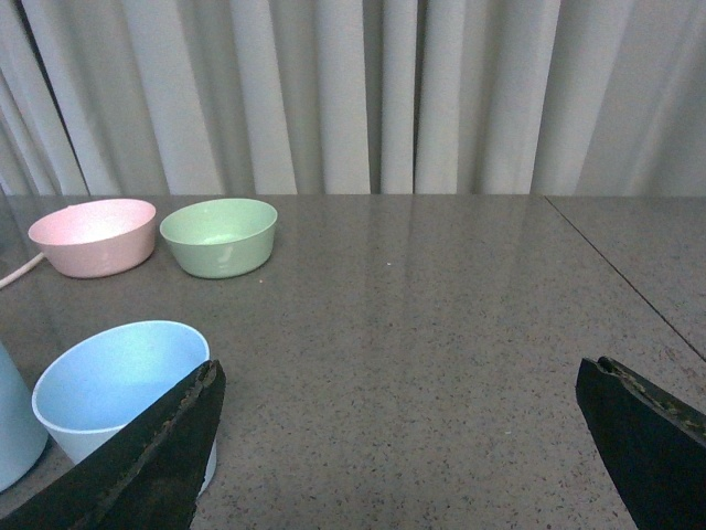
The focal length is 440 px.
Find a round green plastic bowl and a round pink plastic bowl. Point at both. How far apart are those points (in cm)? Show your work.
Round green plastic bowl: at (212, 248), depth ≈ 39.8 cm
Round pink plastic bowl: at (111, 243), depth ≈ 41.5 cm
Offset in the image plane ≈ 10.1 cm
Depth offset = 41.5 − 39.8 = 1.7 cm
Distance = √(offset in the image plane² + depth offset²) = √(10.1² + 1.7²) = 10.2 cm
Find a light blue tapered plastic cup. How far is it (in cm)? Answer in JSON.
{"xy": [116, 372], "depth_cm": 23.7}
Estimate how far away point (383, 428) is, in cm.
27.1
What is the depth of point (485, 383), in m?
0.303
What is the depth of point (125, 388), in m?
0.241
